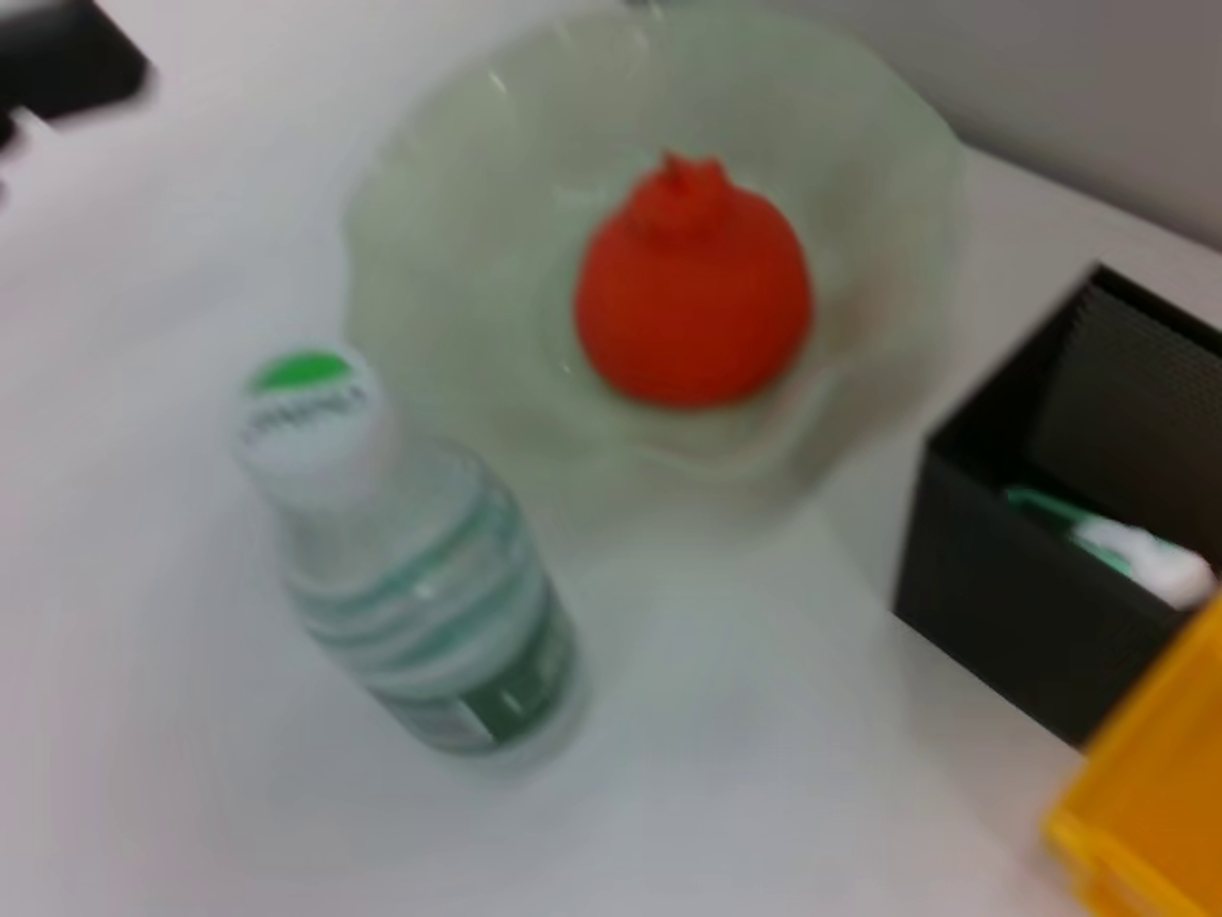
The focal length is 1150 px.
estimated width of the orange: 7.9 centimetres.
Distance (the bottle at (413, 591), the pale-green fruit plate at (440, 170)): 24.2 centimetres.
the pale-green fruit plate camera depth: 45.5 centimetres.
